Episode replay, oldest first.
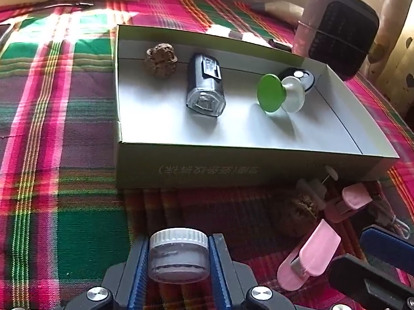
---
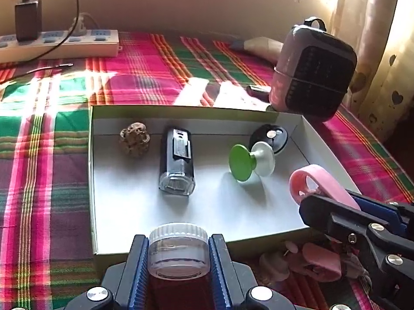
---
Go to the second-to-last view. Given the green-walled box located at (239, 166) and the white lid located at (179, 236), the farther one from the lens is the green-walled box.
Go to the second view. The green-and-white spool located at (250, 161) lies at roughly 22.6 cm from the camera.
